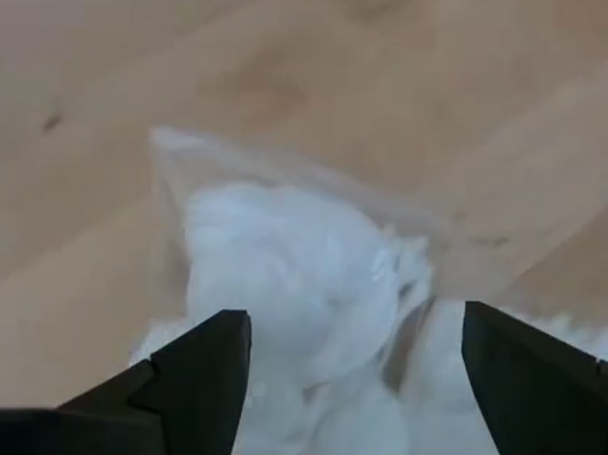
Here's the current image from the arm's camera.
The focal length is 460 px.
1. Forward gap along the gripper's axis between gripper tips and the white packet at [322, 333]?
14 mm
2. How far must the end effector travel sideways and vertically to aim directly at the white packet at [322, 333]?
7 mm left, 13 mm down
